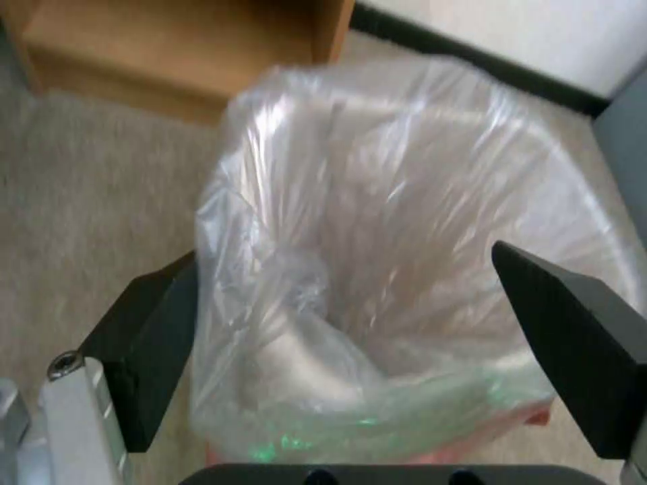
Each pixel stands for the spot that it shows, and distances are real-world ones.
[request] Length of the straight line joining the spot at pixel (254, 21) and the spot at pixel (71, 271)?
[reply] Roughly 0.382 m.
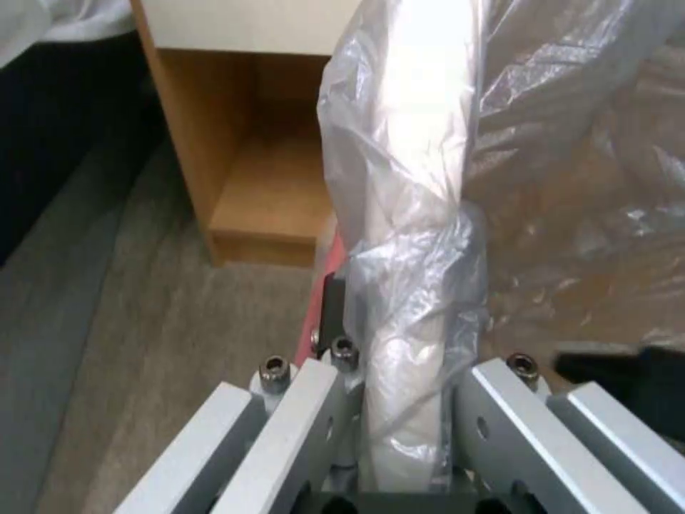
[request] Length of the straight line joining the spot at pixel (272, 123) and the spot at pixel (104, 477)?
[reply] Roughly 0.517 m.
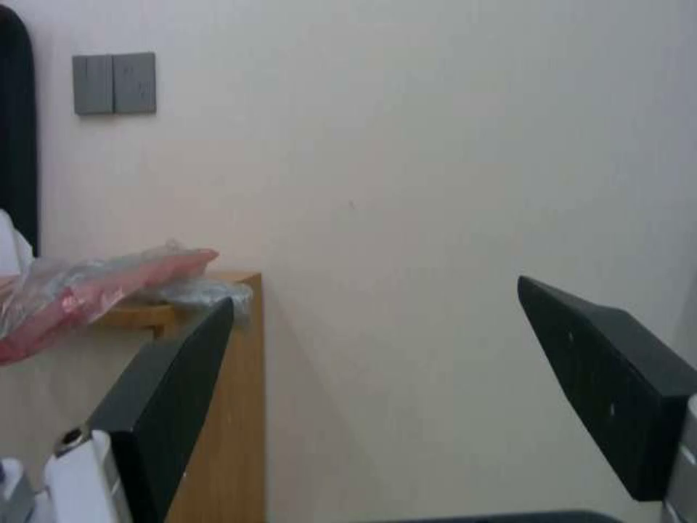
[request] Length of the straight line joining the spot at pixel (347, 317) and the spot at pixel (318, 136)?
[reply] Roughly 0.269 m.
